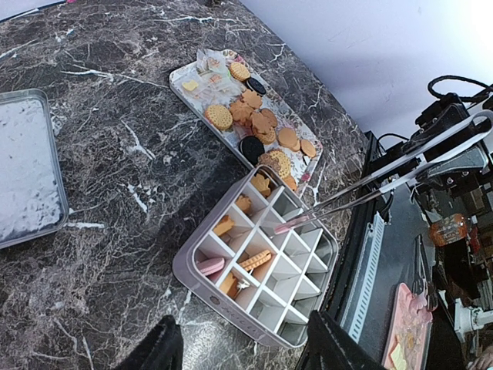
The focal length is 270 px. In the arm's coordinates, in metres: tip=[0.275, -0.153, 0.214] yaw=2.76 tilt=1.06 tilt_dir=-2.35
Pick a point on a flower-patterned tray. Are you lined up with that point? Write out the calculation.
Flower-patterned tray: pixel (303, 166)
Where the gripper would land, going straight down: (135, 318)
Offset right in the picture: about 0.276 m
Offset up in the picture: about 0.281 m
Picture right, in the arm's axes = (cos(yaw), sin(yaw)) = (cos(2.76), sin(2.76)) = (-0.928, 0.372)
Picture up, in the arm's axes = (-sin(yaw), cos(yaw)) = (-0.372, -0.928)
Move = offset right * picture right + offset up * picture up = 0.276 * (-0.928, 0.372) + 0.281 * (-0.372, -0.928) = (-0.361, -0.158) m
New position = tip + move = (0.275, -0.153) + (-0.361, -0.158) = (-0.086, -0.311) m
Distance to move = sqrt((-0.361)^2 + (-0.158)^2) = 0.394 m
Lined up (within 0.02 m)? 0.394 >= 0.02, so no
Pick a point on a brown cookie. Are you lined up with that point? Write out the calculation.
Brown cookie: pixel (252, 99)
Where the gripper would land, going straight down: (135, 318)
Offset right in the picture: about 0.142 m
Offset up in the picture: about 0.368 m
Picture right, in the arm's axes = (cos(yaw), sin(yaw)) = (cos(2.76), sin(2.76)) = (-0.928, 0.372)
Picture up, in the arm's axes = (-sin(yaw), cos(yaw)) = (-0.372, -0.928)
Move = offset right * picture right + offset up * picture up = 0.142 * (-0.928, 0.372) + 0.368 * (-0.372, -0.928) = (-0.269, -0.289) m
New position = tip + move = (0.275, -0.153) + (-0.269, -0.289) = (0.006, -0.442) m
Distance to move = sqrt((-0.269)^2 + (-0.289)^2) = 0.395 m
Lined up (within 0.02 m)? 0.395 >= 0.02, so no
